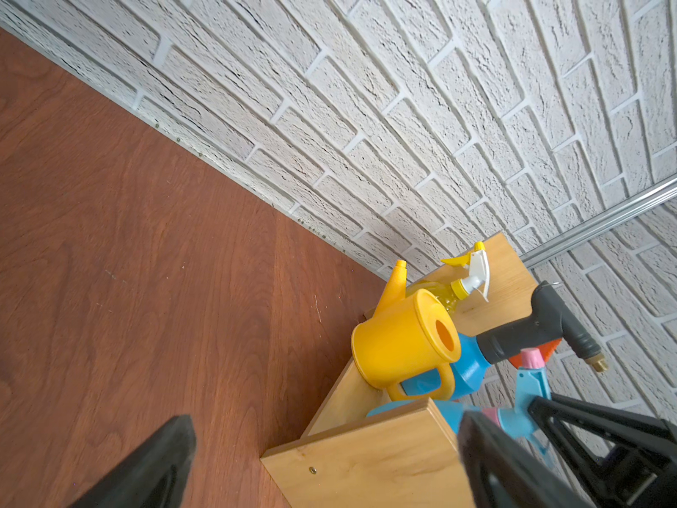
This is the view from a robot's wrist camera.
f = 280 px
**Give me the range from the camera to the spot at pixel (645, 327).
Options: 601 mm | 1290 mm | 280 mm**
601 mm

**The spot at pixel (341, 436) to the spot at pixel (196, 294), how far?
Options: 124 mm | 240 mm | 465 mm | 64 mm**
240 mm

**Is it more than 800 mm from the camera to the spot at pixel (170, 149)?
Options: No | Yes**
No

**distance from the spot at pixel (645, 327) to the spot at pixel (178, 111)?
Options: 482 mm | 979 mm | 117 mm | 237 mm**
979 mm

**Quick one: depth of the spot at pixel (196, 294)?
Options: 623 mm | 360 mm**
360 mm

**Which of the two, the spot at pixel (341, 436) or the spot at pixel (541, 194), is further from the camera?
Options: the spot at pixel (341, 436) | the spot at pixel (541, 194)**
the spot at pixel (541, 194)

**Straight-line distance, the spot at pixel (10, 208) to the spot at pixel (170, 149)?
Options: 463 mm | 229 mm | 113 mm**
229 mm

**Is the spot at pixel (10, 208) nearer to the camera than the spot at pixel (178, 111), or the other way round?
Options: the spot at pixel (178, 111) | the spot at pixel (10, 208)**
the spot at pixel (10, 208)

